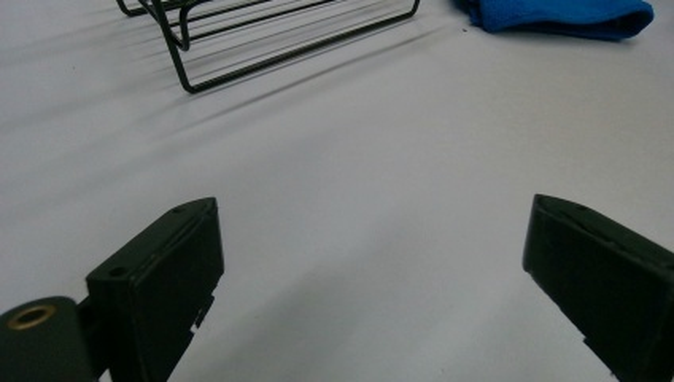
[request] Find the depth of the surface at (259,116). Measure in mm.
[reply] 198 millimeters
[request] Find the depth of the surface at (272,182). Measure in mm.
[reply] 170 millimeters
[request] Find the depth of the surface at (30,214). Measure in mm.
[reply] 149 millimeters
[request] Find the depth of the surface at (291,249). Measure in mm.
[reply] 149 millimeters
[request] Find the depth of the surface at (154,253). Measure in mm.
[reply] 69 millimeters
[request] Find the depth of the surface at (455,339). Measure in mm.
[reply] 131 millimeters
